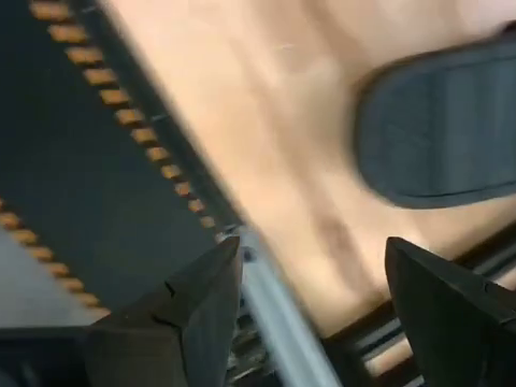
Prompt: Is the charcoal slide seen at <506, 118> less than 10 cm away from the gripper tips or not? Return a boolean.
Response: false

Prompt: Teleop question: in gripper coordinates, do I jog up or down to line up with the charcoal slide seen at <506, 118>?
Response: up

